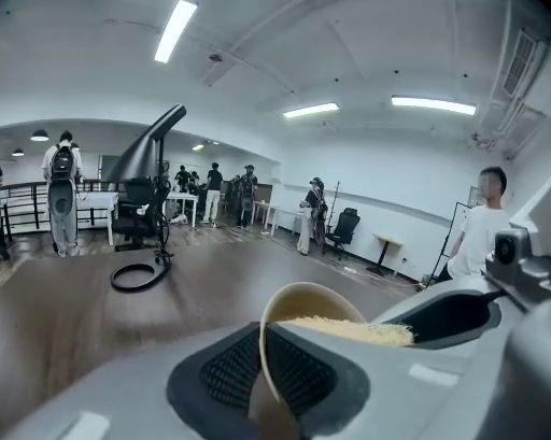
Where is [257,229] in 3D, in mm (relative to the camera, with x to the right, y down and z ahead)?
(-495, 268, 4529)

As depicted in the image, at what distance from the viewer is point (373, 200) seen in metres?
3.352

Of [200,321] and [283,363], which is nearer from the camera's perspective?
[283,363]

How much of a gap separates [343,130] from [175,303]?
4.614m

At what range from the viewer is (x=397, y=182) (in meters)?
2.994

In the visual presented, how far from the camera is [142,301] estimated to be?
0.273m

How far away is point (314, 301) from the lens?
0.137 meters

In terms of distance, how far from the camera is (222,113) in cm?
345.1

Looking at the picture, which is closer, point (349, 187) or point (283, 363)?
point (283, 363)

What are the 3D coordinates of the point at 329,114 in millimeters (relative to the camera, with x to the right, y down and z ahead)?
(1278, -2471, 3476)

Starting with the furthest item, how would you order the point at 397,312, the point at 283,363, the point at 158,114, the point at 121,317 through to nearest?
the point at 158,114 → the point at 121,317 → the point at 397,312 → the point at 283,363

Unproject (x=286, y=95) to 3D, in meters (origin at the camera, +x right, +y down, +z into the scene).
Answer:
(0.290, -2.765, 3.223)

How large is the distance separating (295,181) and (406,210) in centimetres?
291.5

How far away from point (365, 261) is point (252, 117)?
14.791ft

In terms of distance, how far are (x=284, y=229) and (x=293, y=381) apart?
487.6 cm

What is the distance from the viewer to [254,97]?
11.412ft

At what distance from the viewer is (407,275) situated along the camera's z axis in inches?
109.70

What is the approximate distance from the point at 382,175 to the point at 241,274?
379.6 centimetres

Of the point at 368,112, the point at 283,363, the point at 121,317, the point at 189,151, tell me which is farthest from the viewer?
the point at 189,151

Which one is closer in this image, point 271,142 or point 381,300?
point 381,300

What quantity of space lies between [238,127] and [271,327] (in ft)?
14.917

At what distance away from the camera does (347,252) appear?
371.6cm

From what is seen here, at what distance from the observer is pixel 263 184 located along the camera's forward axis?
5.340m
